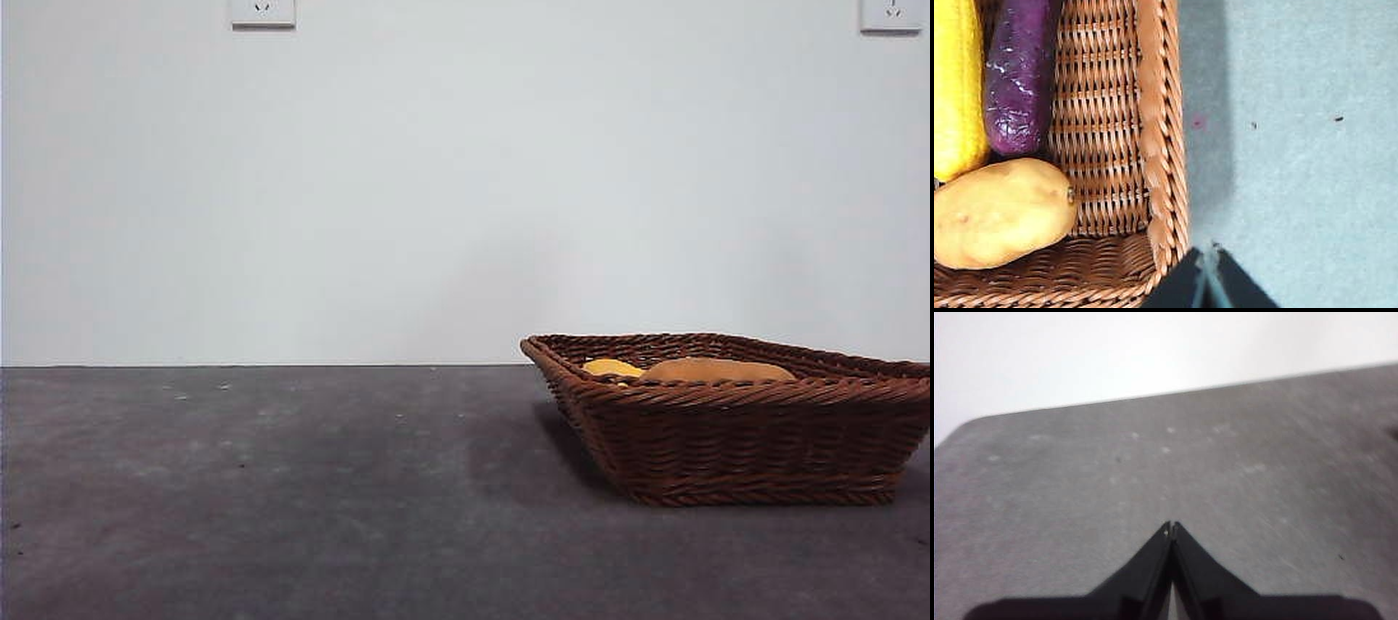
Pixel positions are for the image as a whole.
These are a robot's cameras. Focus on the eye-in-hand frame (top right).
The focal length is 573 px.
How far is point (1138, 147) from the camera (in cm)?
36.7
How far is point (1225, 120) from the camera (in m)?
0.372
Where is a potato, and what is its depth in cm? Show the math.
Position in the image: (1000, 214)
Opposite edges: (982, 166), (1016, 260)
Apparent span = √((1016 - 982)² + (260 - 166)²) = 100 px
Real span ≈ 5.6 cm
Depth = focal length × real span / apparent span = 573 × 5.6 / 100 = 32.1 cm
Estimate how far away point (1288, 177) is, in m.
0.368
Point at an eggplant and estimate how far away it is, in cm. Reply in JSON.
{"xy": [1030, 33], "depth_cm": 32.8}
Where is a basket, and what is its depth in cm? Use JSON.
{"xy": [1157, 102], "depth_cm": 30.0}
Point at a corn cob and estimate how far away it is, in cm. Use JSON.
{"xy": [944, 83], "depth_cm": 32.6}
